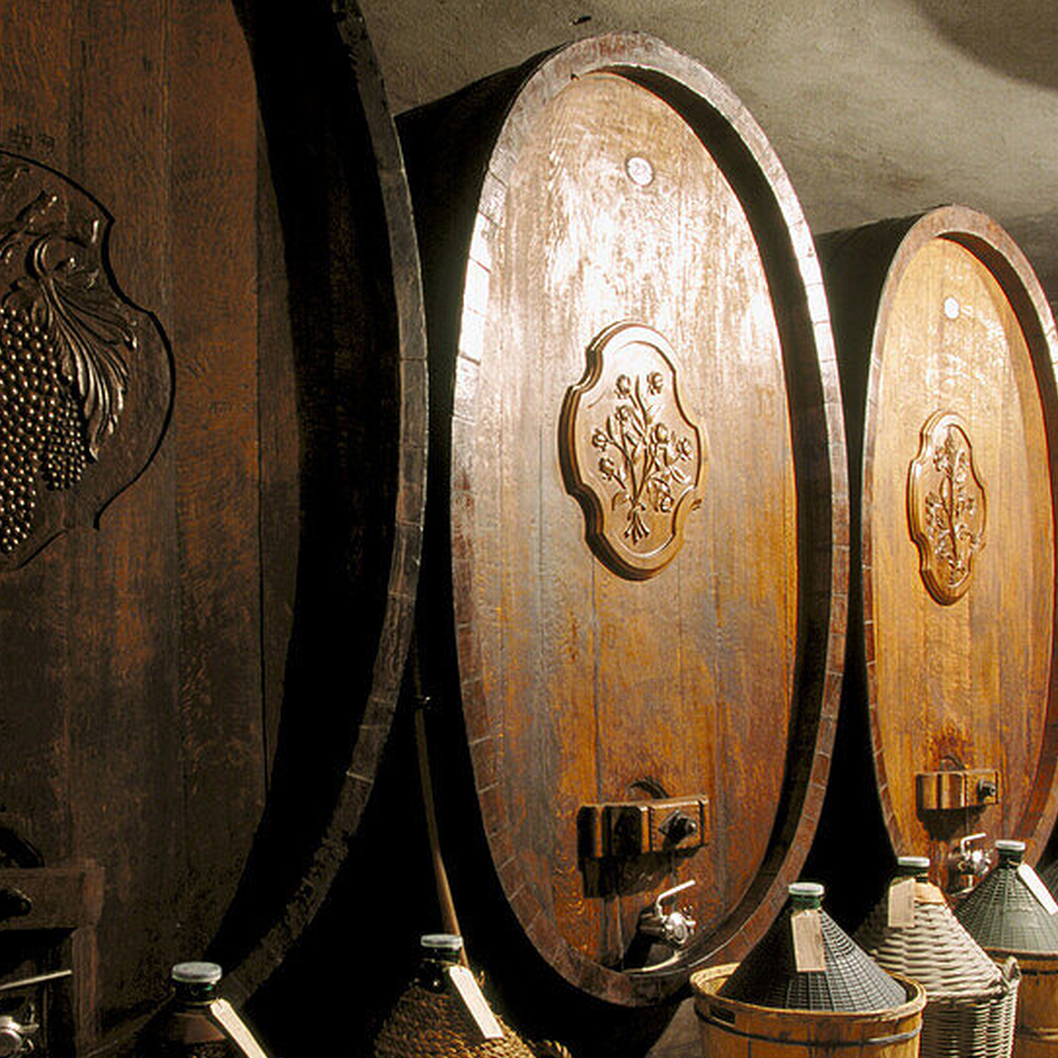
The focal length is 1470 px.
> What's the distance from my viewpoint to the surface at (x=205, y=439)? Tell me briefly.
That's 8.6 ft.
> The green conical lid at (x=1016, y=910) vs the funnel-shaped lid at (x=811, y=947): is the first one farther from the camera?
yes
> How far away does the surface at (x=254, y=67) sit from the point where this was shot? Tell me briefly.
Maybe 8.9 ft.
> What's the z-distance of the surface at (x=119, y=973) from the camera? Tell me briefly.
Somewhere near 8.3 ft.
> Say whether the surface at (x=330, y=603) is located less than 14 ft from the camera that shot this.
yes
